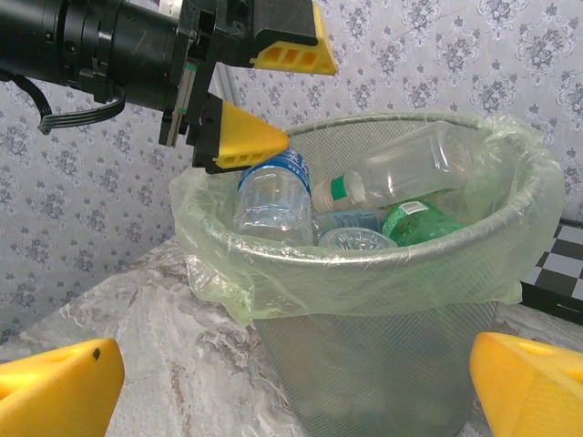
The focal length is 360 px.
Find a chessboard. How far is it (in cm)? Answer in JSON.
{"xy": [553, 286], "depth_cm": 45.2}
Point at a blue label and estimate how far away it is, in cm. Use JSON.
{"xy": [288, 159], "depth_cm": 30.5}
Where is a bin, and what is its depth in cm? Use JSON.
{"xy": [375, 366], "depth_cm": 24.7}
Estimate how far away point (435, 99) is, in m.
0.612
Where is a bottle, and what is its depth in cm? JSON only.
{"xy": [274, 202], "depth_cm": 25.4}
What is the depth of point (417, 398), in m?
0.267
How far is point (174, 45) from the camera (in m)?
0.199
